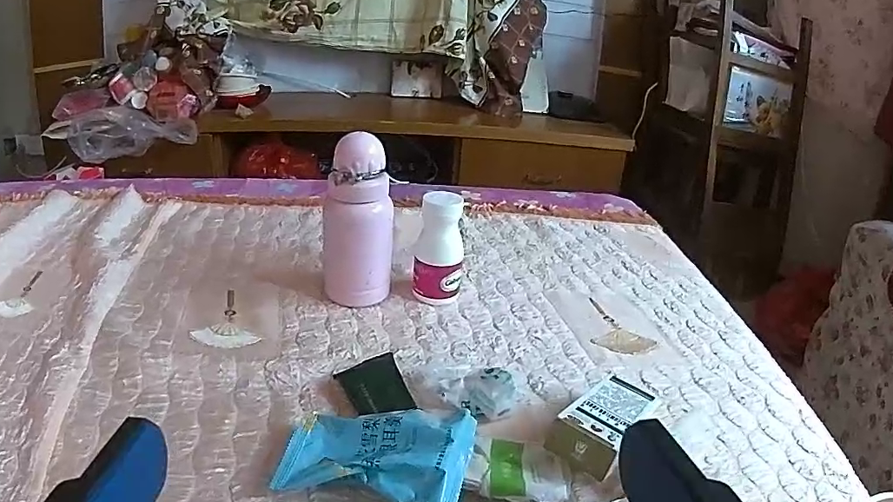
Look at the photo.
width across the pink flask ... 0.07 metres.
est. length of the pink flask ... 0.17 metres.
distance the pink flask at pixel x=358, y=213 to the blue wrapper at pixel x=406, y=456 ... 0.24 metres.
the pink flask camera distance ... 0.49 metres.
